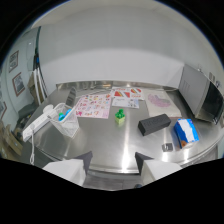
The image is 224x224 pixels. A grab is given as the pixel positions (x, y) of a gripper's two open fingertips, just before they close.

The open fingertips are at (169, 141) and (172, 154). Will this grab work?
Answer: Yes

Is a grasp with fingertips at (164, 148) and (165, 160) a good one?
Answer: No

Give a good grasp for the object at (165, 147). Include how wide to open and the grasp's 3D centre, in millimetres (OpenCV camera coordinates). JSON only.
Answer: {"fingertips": [[161, 147], [173, 147]], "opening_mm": 61, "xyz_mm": [225, 142, 277]}

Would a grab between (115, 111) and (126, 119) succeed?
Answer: Yes

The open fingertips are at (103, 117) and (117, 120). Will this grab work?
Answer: No

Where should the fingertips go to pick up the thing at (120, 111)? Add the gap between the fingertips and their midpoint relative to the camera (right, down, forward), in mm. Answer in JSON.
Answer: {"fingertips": [[112, 115], [127, 116]], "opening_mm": 68, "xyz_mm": [35, 15, 383]}

